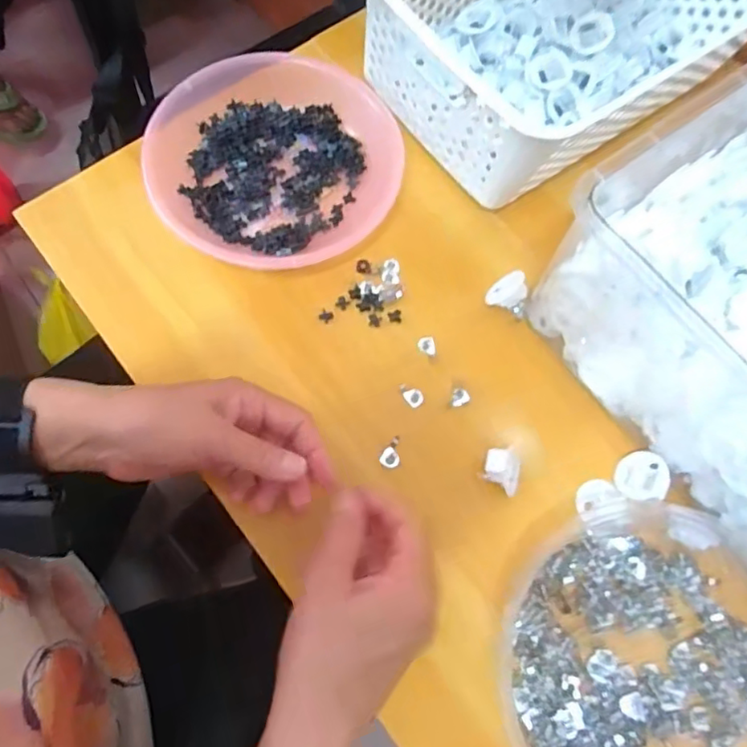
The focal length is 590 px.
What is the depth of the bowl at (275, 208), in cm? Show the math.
Endpoints: (140, 160), (405, 160)
Physical size ≈ 20.7 cm
Size in the image = 405 - 140 = 265 px
Distance from the camera = focal length * physical size / size in the image = 590 * 20.7 / 265 = 46.1 cm
